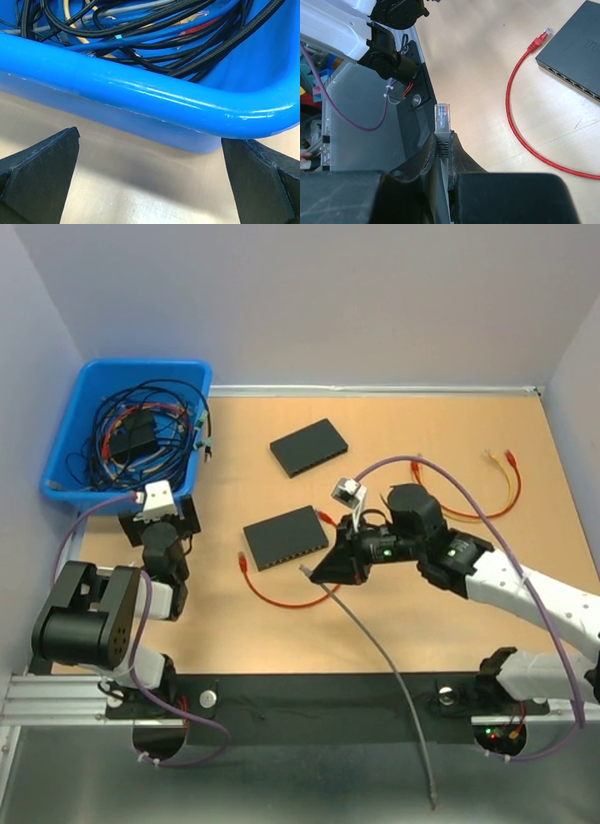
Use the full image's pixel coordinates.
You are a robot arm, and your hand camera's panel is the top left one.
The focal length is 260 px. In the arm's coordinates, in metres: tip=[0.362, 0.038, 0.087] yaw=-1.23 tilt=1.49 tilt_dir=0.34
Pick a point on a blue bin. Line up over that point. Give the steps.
Blue bin: at (212, 101)
Where the gripper would land: (150, 132)
Error right in the image ≈ 0.028 m
Error up in the image ≈ -0.016 m (as if seen from straight overhead; perspective puts the point's pixel above the landing spot)
Image right, in the arm's axes = (cos(yaw), sin(yaw)) = (cos(-1.23), sin(-1.23)) = (0.334, -0.942)
Image up, in the arm's axes = (-sin(yaw), cos(yaw)) = (0.942, 0.334)
Move = error right × image right + error up × image up = 0.028 × (0.334, -0.942) + (-0.016) × (0.942, 0.334) = (-0.006, -0.032) m
Target = tip + move = (0.362, 0.038) + (-0.006, -0.032) = (0.356, 0.006) m
Distance to move = √((-0.006)² + (-0.032)²) = 0.033 m
Already lined up (within 0.02 m)? 0.033 ≥ 0.02, so no
